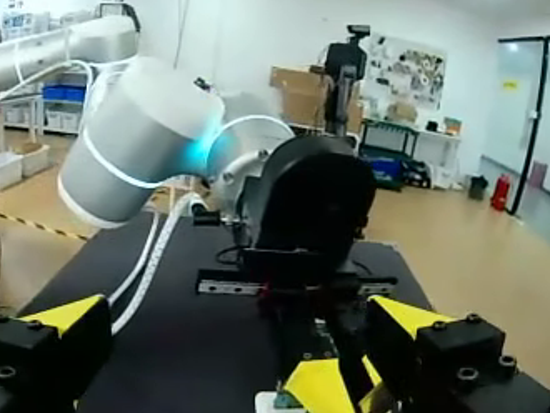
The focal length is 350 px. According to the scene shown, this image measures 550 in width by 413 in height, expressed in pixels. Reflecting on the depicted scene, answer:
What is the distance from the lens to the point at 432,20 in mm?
4042

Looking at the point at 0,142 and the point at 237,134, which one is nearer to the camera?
the point at 237,134

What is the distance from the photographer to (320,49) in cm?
422.3

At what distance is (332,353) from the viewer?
16.2cm

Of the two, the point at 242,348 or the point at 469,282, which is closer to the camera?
the point at 242,348

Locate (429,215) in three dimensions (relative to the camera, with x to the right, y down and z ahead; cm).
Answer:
(159.5, 11.6, 340.8)

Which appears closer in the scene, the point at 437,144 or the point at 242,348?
the point at 242,348

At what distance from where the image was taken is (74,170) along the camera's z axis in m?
0.306

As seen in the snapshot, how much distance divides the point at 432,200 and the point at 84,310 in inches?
168.11

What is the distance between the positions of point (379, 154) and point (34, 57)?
164.18 inches

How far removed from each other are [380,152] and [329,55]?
203.3 centimetres

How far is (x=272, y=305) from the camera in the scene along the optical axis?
0.199 m

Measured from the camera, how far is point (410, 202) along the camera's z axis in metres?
3.724

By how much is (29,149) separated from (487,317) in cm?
409.4

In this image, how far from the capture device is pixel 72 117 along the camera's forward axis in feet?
13.765

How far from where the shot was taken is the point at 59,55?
0.519 m

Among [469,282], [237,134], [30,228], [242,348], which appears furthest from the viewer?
[469,282]

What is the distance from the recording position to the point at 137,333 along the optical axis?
1.474 ft

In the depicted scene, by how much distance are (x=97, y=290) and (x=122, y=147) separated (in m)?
0.331

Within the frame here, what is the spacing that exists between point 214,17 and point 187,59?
65.9 cm

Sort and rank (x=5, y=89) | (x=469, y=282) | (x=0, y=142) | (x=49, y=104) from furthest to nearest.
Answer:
(x=49, y=104)
(x=0, y=142)
(x=469, y=282)
(x=5, y=89)

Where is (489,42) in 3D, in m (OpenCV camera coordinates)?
(3.240, -2.333, 4.105)

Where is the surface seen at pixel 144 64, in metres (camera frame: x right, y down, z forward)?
(-0.122, -0.132, 0.294)
